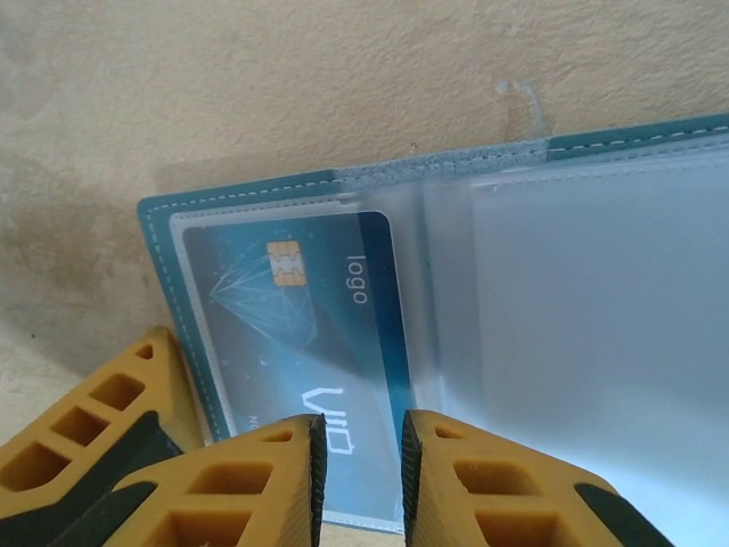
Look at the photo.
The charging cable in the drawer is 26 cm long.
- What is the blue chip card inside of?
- It's in a clear sleeve of the teal holder.
- Depth to the dark teal credit card at <296, 331>, please.
- about 11.1 centimeters
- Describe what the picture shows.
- Yellow gripper fingers with dark pads are over an open teal card holder with clear sleeves and a blue chip card, lying on a beige surface.
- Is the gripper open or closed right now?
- It's open, with a gap between the fingers.
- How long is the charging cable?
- The charging cable is 26 cm long.
